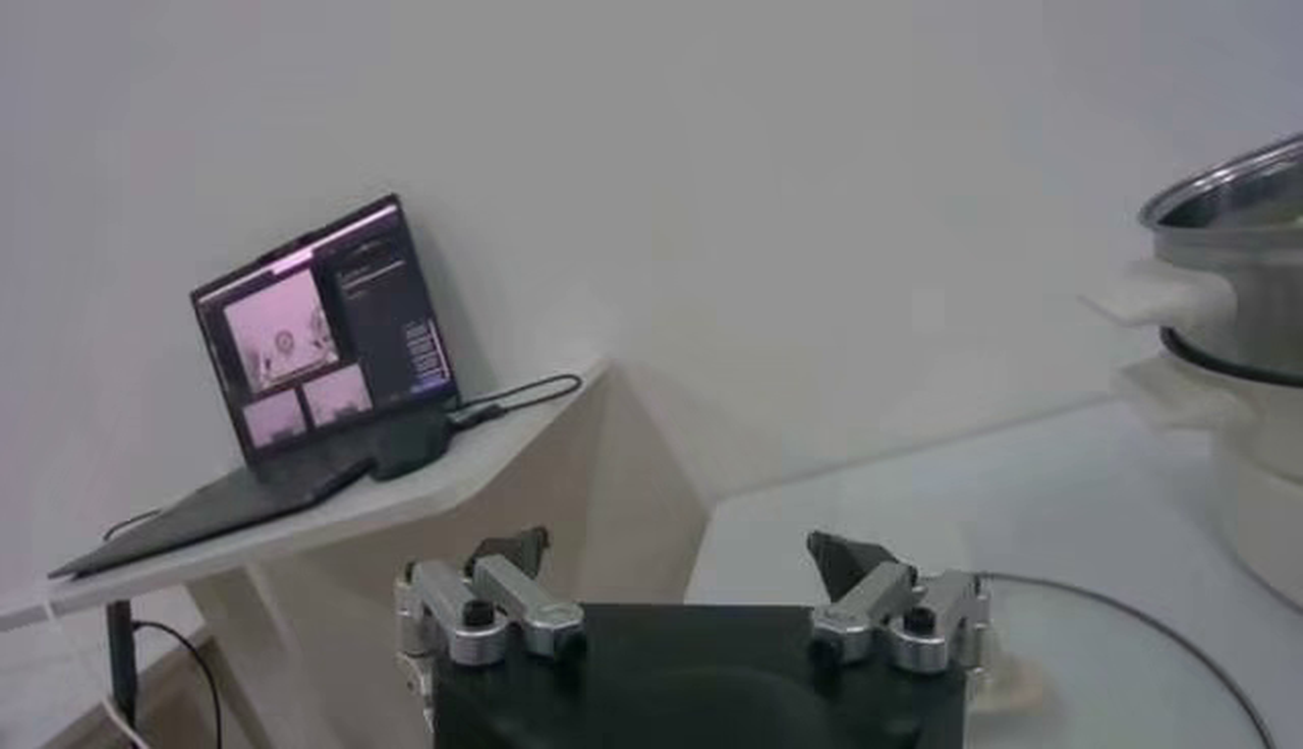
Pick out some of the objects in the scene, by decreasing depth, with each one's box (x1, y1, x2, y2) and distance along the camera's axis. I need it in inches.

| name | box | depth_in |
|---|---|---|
| black laptop | [51, 195, 458, 578] | 32.7 |
| white steamer pot | [1114, 354, 1303, 604] | 13.1 |

